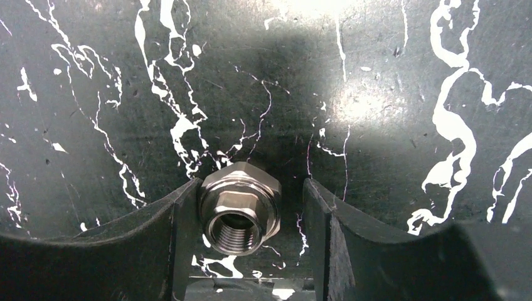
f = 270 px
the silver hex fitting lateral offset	Left: 0.4 centimeters
